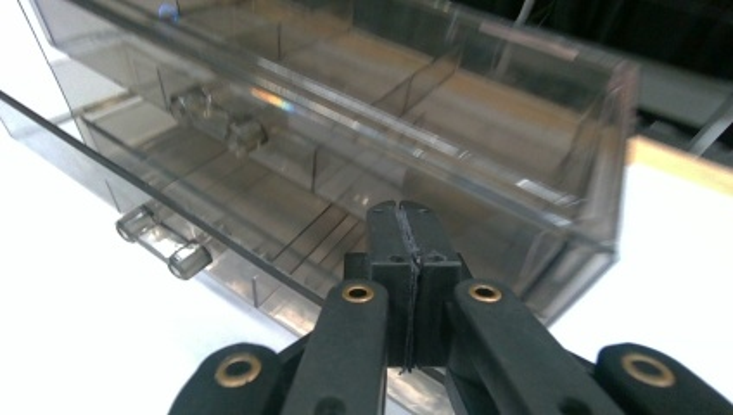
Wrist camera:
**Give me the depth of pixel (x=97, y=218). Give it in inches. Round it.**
roughly 8 in

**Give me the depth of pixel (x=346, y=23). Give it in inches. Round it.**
roughly 9 in

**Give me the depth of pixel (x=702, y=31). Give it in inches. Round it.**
roughly 49 in

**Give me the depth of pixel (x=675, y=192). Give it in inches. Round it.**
roughly 11 in

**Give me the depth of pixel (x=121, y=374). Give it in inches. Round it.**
roughly 6 in

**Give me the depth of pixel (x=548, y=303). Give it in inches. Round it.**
roughly 4 in

